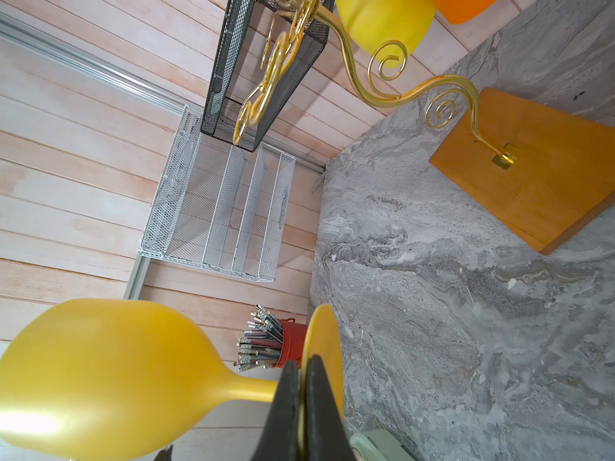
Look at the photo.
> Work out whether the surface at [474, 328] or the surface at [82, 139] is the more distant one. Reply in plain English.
Checking the surface at [474, 328] against the surface at [82, 139], the farther from the camera turns out to be the surface at [82, 139].
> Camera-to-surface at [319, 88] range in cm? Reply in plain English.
Along the camera's viewing axis, the surface at [319, 88] is 61.4 cm out.
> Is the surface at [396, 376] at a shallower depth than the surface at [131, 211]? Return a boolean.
True
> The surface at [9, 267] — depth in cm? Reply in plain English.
From where the picture was taken, the surface at [9, 267] is about 49.6 cm away.
